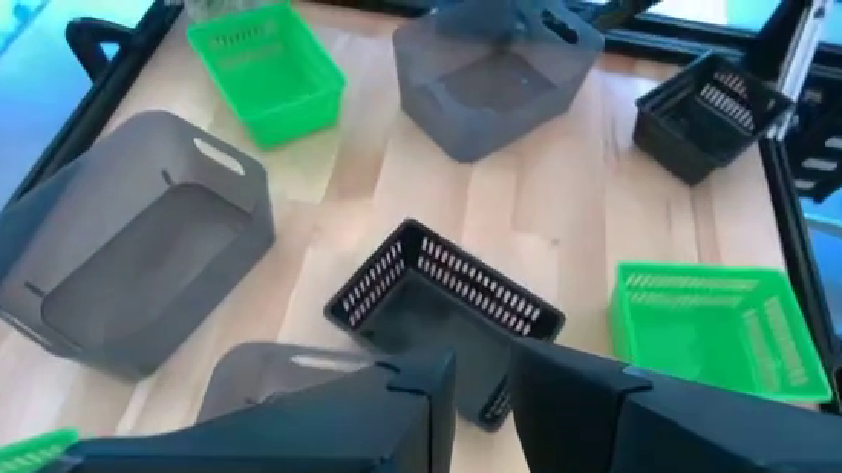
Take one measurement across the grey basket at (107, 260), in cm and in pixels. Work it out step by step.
Actual size ≈ 15.7 cm
Edges: (55, 175), (204, 315)
Apparent size = √((204 − 55)² + (315 − 175)²) = 204 px
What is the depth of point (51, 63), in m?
1.798
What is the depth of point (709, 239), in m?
0.524
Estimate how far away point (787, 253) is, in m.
0.525
